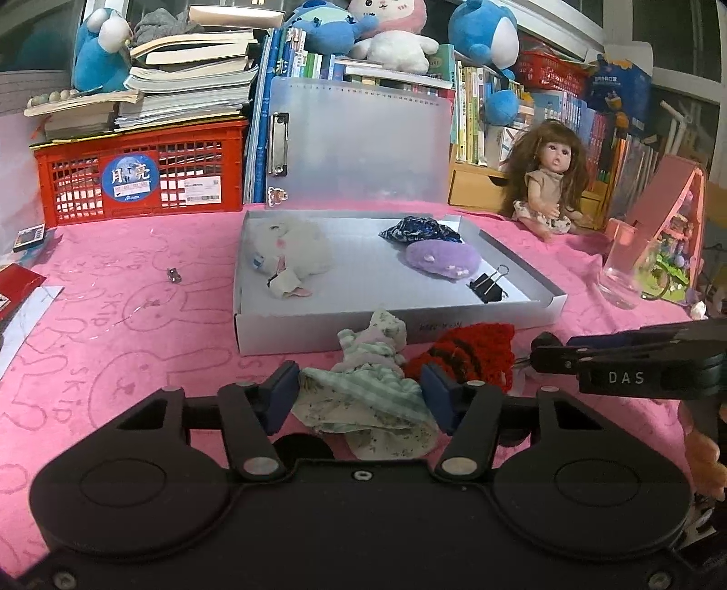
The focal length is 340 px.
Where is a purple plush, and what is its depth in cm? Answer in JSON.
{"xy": [455, 261], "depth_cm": 33.9}
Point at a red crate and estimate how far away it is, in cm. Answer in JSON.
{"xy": [539, 70], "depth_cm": 59.9}
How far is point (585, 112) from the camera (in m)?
0.638
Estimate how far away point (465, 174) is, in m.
0.613
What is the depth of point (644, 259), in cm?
39.2
